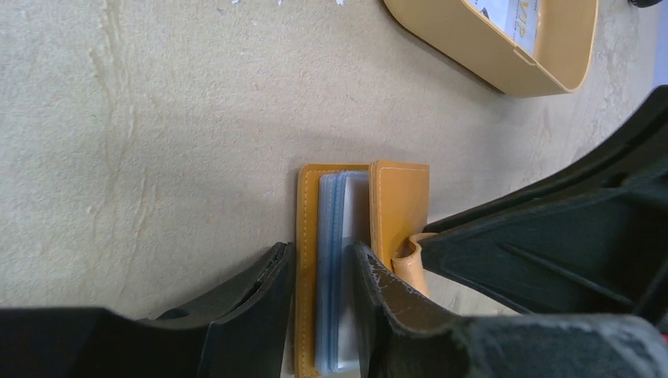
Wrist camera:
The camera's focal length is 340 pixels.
The camera sees the point at x=595, y=97 at a depth of 381 mm.
The camera sees the point at x=325, y=164 at a depth of 154 mm.
The camera sees the point at x=514, y=196 at a depth of 148 mm.
The camera sees the point at x=239, y=312 at a depth of 72 mm.
The camera sees the point at x=471, y=128 at a depth of 235 mm.
The camera sees the point at x=625, y=295 at a depth of 122 mm.
In camera coordinates, the point at x=612, y=85 has a depth of 413 mm.
The 3D distance between the point at x=239, y=312 and the point at x=471, y=128 comes to 210 mm.
